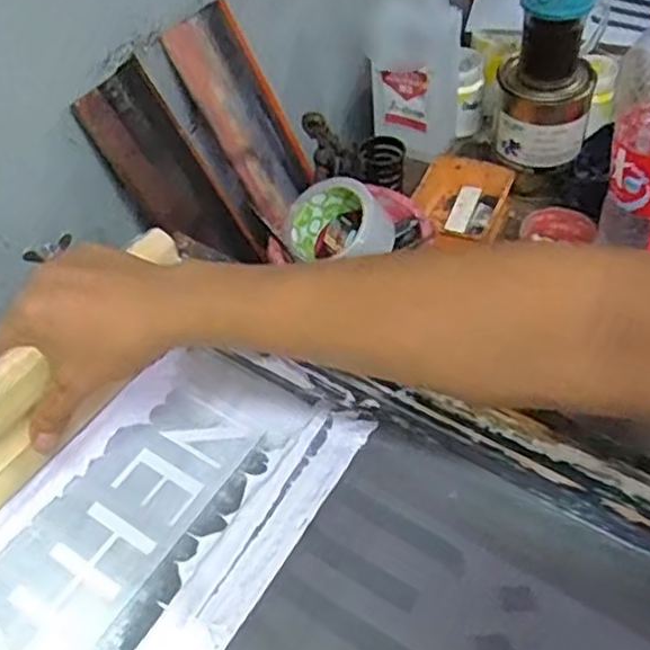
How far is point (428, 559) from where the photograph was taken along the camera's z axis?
47.7 centimetres

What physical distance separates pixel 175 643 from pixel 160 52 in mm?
542

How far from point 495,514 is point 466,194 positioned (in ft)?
1.63

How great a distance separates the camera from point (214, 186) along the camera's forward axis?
77.3 cm

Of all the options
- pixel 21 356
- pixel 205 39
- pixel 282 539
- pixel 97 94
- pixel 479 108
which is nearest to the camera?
pixel 21 356

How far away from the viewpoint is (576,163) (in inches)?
33.69

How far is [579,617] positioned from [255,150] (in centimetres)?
55.5

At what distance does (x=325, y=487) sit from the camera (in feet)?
1.69

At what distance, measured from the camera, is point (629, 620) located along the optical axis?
0.44 metres

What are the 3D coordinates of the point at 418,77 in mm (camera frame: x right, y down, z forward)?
(112, -297, 889)

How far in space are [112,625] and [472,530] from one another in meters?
0.23

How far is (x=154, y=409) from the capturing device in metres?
0.56

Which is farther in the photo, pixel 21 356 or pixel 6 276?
pixel 6 276

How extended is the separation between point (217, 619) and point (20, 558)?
13.9cm

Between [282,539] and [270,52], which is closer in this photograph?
[282,539]

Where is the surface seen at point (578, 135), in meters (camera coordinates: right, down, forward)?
(0.285, -0.213, 0.835)

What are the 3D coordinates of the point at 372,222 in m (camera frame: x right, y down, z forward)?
(0.044, -0.096, 0.700)

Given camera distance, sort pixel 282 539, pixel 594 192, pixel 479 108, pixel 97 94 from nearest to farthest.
pixel 282 539, pixel 97 94, pixel 594 192, pixel 479 108

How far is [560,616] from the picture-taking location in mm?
446

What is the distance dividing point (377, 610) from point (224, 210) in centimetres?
45.5

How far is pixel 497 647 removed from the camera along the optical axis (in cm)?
44.2

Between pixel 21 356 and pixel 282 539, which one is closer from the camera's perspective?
pixel 21 356

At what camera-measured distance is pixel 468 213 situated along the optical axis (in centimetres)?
89.9
